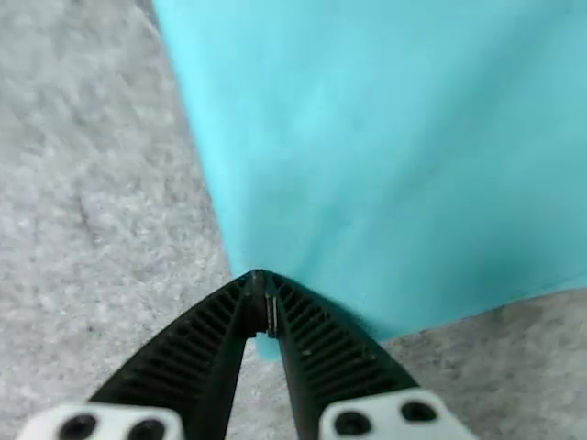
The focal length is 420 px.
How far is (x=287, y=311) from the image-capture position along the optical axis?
111 millimetres

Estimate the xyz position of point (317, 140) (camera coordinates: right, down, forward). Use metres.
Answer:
(0.011, -0.023, 0.128)

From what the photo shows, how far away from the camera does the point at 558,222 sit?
0.131 meters

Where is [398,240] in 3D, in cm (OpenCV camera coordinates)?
(3.7, 0.8, 13.4)

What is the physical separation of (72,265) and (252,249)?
5.9 cm

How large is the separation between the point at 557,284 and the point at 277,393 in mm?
102

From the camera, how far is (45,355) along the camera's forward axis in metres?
0.144

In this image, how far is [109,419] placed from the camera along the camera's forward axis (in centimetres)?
7.2

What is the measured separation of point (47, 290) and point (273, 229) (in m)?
0.078

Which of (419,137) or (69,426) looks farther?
(419,137)

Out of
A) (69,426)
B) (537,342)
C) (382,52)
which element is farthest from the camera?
(537,342)

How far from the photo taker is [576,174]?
0.419ft

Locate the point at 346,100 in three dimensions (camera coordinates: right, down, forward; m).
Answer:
(0.019, -0.035, 0.126)

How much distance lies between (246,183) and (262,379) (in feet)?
0.236

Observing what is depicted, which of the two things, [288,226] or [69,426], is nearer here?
[69,426]

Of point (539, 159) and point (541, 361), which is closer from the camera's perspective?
point (539, 159)

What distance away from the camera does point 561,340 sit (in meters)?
0.150

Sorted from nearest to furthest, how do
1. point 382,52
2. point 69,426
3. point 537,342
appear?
point 69,426 < point 382,52 < point 537,342

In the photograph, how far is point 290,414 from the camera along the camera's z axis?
0.153 m

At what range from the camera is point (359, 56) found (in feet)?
0.404

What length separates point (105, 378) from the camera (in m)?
0.148

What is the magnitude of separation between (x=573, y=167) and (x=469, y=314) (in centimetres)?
5.7
